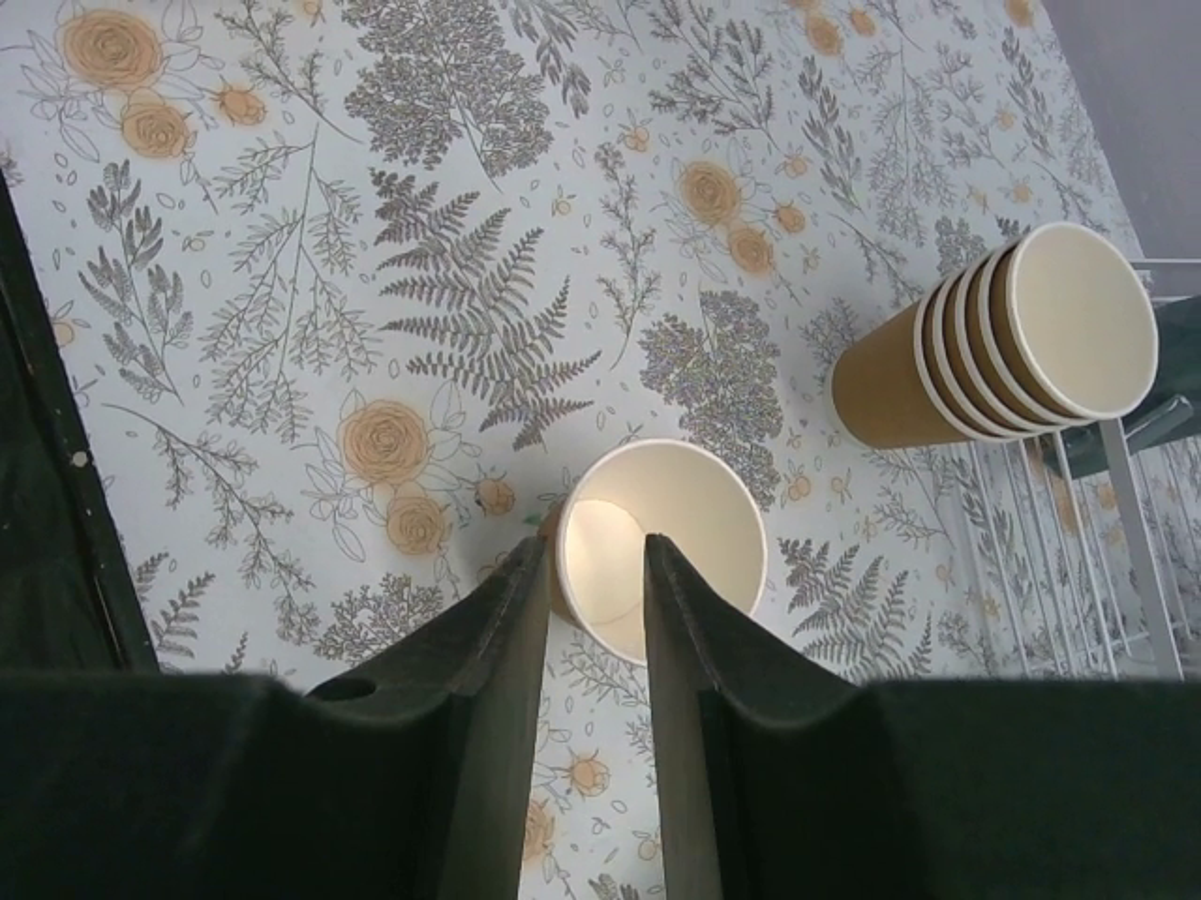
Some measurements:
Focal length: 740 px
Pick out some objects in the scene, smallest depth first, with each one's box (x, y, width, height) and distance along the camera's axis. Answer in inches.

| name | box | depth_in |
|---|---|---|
| black fabric bag | [0, 180, 158, 491] | 11.5 |
| brown paper cup | [966, 246, 121, 182] | 12.3 |
| brown paper cup | [989, 223, 169, 197] | 12.3 |
| brown paper cup | [944, 253, 111, 182] | 12.7 |
| brown paper cup | [539, 439, 229, 227] | 12.8 |
| brown paper cup | [923, 266, 105, 175] | 13.2 |
| brown paper cup | [829, 294, 143, 154] | 15.0 |
| metal wire rack | [951, 398, 250, 281] | 19.3 |

